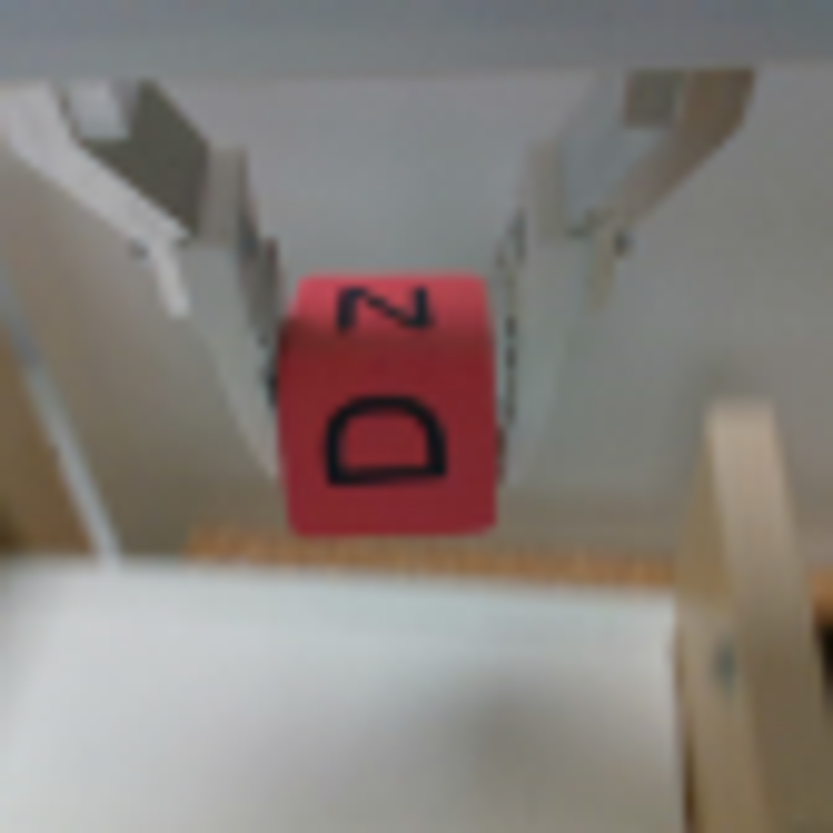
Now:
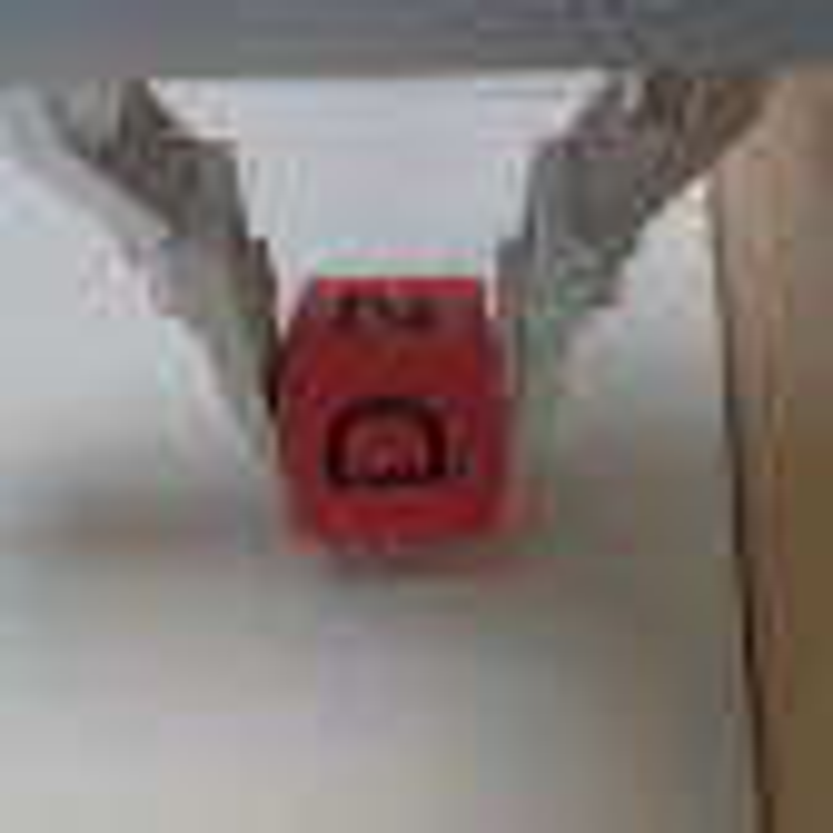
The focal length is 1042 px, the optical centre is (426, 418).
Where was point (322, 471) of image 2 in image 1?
moved
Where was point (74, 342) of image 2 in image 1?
out of view
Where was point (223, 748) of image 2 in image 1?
out of view
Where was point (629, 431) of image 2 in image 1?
out of view
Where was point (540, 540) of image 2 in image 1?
out of view
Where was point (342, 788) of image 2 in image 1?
out of view
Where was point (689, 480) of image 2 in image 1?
out of view
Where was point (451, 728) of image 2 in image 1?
out of view
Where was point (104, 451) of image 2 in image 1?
out of view
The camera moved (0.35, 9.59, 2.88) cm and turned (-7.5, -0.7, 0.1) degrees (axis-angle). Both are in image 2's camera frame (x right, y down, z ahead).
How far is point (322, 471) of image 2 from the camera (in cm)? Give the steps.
Match in image 1: it moved, so can't triangulate
Estimated depth ≈ 18.9 cm
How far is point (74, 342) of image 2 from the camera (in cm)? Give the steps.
Match in image 1: out of view, so can't triangulate
Estimated depth ≈ 22.4 cm
